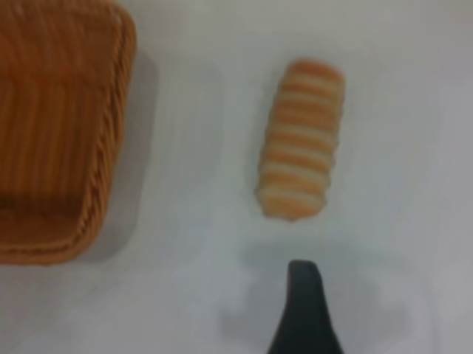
Prompt: How wide is the bread from the gripper's point of view? Give it in cm. Round it. Spell it out.
Response: Six centimetres.

Prompt: Estimate the physical length of the bread from the picture. Give it in cm. Round it. Spell it out.
Response: Fourteen centimetres.

Prompt: Tell me the distance between the camera and the bread. Give it in cm. Round it. Spell it out.
Response: Thirty-seven centimetres.

